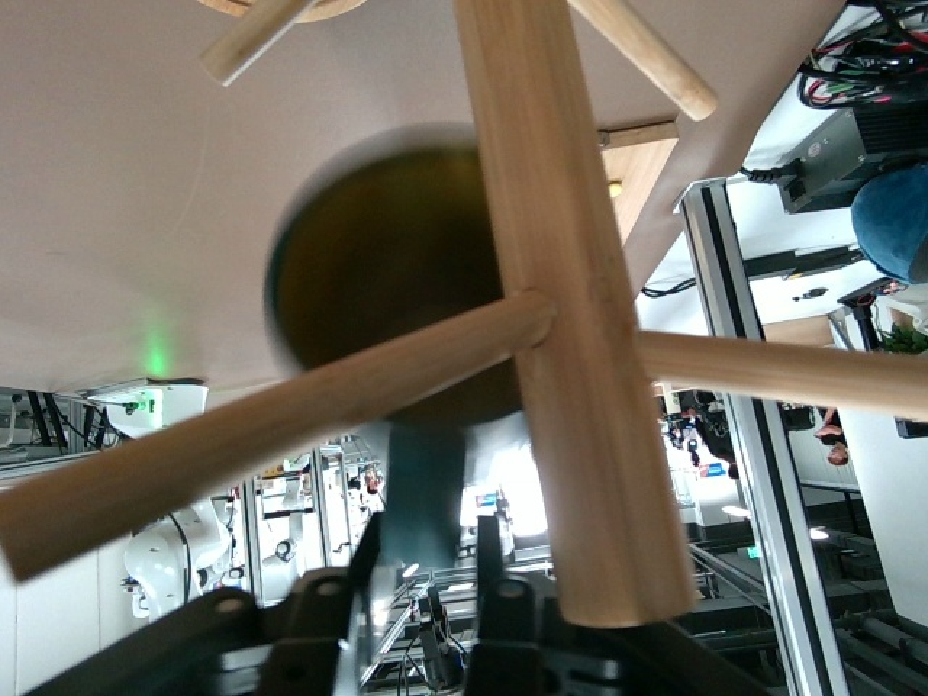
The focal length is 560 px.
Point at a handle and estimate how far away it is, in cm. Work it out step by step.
Pixel: (421, 480)
Endpoints: (384, 494), (459, 499)
Size in the image = sqrt((459 - 384)**2 + (499 - 494)**2) = 75 px
Real size ~ 1.8 cm
Depth = focal length * real size / size in the image = 560 * 1.8 / 75 = 13.4 cm
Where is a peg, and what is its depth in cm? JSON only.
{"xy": [292, 421], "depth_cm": 7.5}
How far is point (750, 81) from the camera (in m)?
0.45
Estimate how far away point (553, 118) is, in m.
0.10
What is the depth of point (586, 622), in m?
0.10
